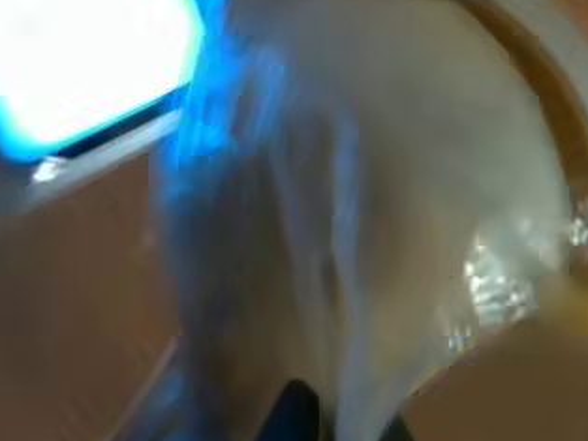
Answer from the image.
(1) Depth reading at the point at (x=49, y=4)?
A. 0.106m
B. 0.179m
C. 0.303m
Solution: B
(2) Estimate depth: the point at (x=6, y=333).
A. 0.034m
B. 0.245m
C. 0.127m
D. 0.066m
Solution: B
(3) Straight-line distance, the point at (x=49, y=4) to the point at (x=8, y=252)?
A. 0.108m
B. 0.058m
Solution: A
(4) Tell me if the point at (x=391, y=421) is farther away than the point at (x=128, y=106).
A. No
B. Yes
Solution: A
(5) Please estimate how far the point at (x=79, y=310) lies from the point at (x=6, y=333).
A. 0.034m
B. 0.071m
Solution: A
